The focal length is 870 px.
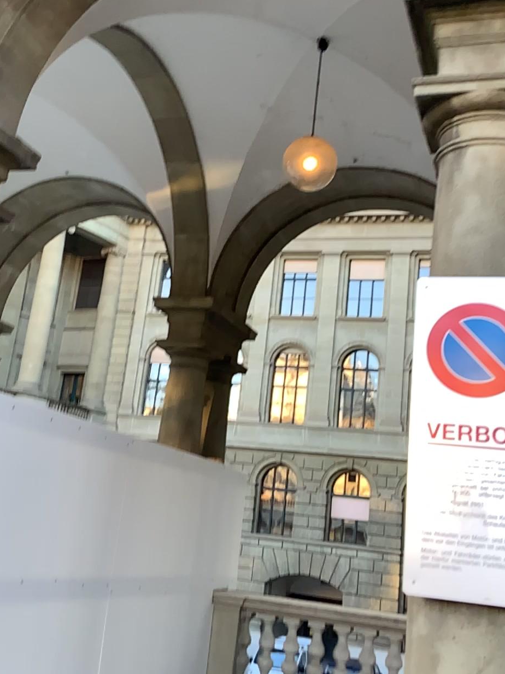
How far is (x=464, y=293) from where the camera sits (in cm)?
286

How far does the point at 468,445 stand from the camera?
2.75 metres

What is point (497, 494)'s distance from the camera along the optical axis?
2.69 metres

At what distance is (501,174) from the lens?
305 centimetres

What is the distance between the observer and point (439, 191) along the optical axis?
3150 millimetres

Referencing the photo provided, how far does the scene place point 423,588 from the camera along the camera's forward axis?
2710 mm

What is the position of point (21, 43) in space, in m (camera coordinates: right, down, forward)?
(-1.33, -1.69, 4.88)

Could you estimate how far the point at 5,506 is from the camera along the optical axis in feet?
16.1

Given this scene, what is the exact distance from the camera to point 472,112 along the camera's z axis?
122 inches

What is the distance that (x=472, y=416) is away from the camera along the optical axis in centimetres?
277
